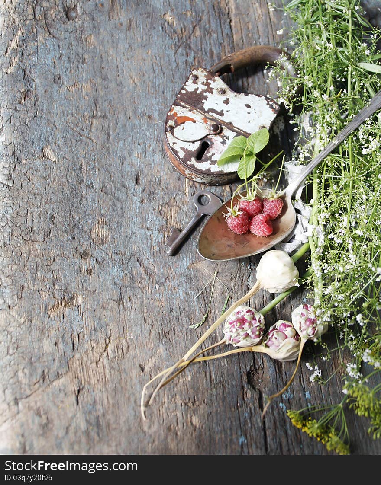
Operator: Depth estimate for the metal key at (199, 213), please.
Robot: ~444 mm
Operator: Depth estimate for the rusty padlock at (217, 116), please.
Robot: ~452 mm
Operator: Depth estimate for the sprig of green leaves at (245, 152), please.
Robot: ~431 mm
